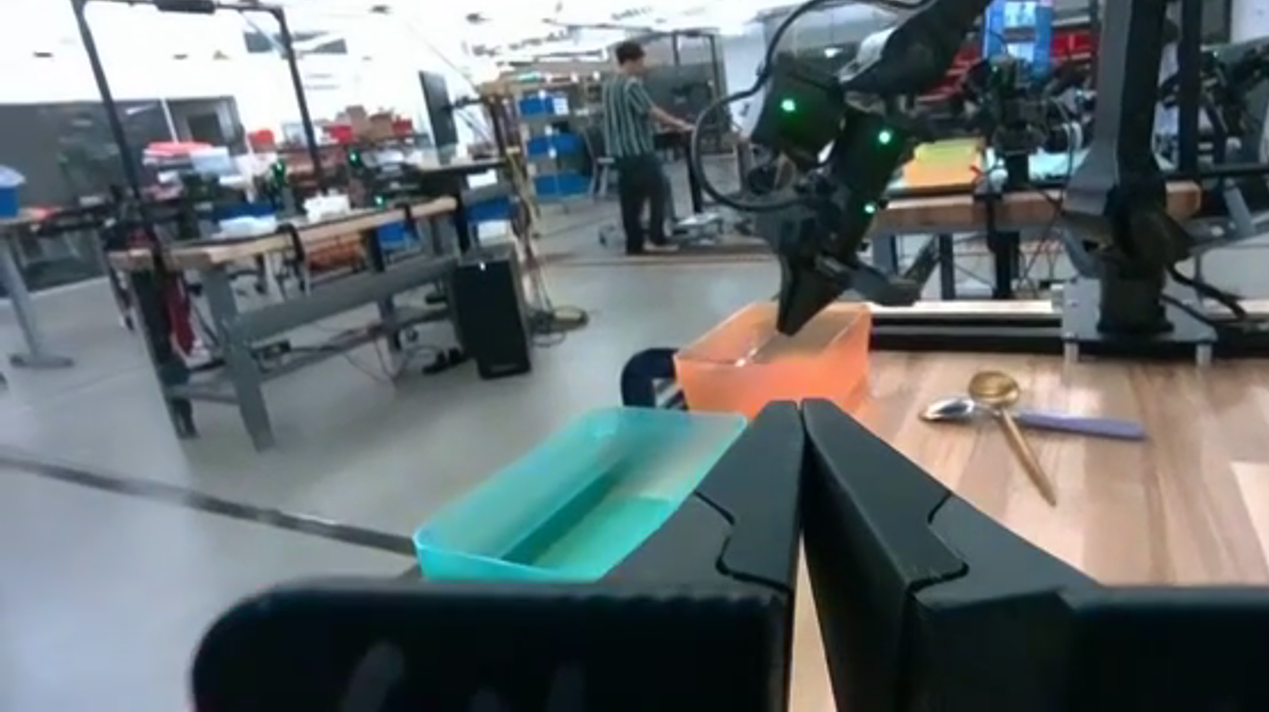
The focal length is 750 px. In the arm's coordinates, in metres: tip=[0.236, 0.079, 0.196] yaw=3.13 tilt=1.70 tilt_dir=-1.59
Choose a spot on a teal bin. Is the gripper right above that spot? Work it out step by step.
Teal bin: at (553, 520)
Where the gripper would land: below the image
Error right in the image ~ -0.159 m
Error up in the image ~ 0.340 m
Image right, in the arm's axes = (cos(yaw), sin(yaw)) = (cos(3.13), sin(3.13)) = (-1.000, 0.012)
Image up, in the arm's axes = (-sin(yaw), cos(yaw)) = (-0.012, -1.000)
Move = error right * image right + error up * image up = -0.159 * (-1.000, 0.012) + 0.340 * (-0.012, -1.000) = (0.155, -0.342) m
New position = tip + move = (0.236, 0.079) + (0.155, -0.342) = (0.391, -0.263) m
Length of the move = sqrt(0.155**2 + (-0.342)**2) = 0.375 m
Lined up (within 0.02 m)? 0.375 >= 0.02, so no
